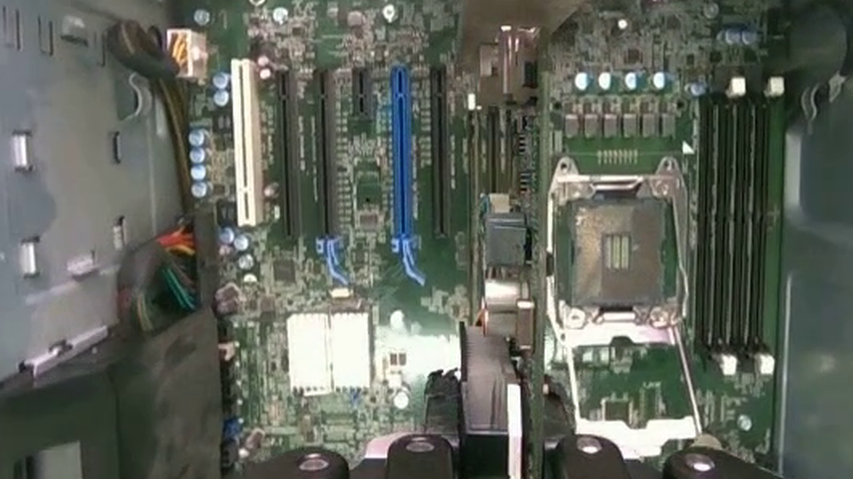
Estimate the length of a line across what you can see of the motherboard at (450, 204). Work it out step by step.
Actual span ≈ 30.6 cm
Edge pixels: (216, 204), (779, 204)
Span in the image = 779 - 216 = 563 px
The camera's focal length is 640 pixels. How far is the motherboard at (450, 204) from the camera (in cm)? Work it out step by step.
Depth = focal length × actual span / span in the image = 640 × 30.6 / 563 = 34.8 cm
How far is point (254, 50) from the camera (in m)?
0.34
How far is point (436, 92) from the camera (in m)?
0.33
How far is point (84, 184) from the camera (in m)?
0.26
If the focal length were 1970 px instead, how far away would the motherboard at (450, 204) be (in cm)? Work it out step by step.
Depth = focal length × actual span / span in the image = 1970 × 30.6 / 563 = 107.1 cm
